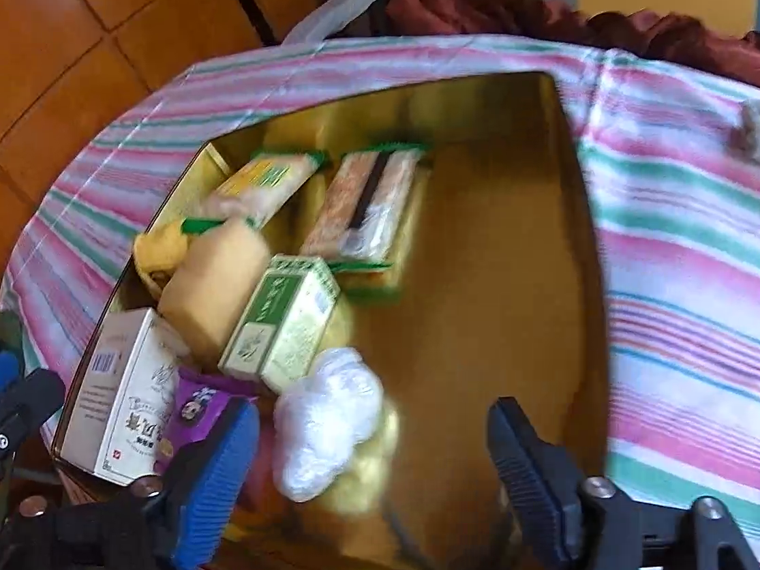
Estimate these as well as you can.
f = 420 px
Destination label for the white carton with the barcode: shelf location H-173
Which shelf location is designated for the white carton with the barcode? The designated shelf location is H-173.
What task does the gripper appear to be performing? The gripper appears to be picking up or placing assorted packaged items in an open container.
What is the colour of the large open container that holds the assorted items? The large open container is gold.
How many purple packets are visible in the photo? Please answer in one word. One
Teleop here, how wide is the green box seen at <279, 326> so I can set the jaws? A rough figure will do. 0.04 m.
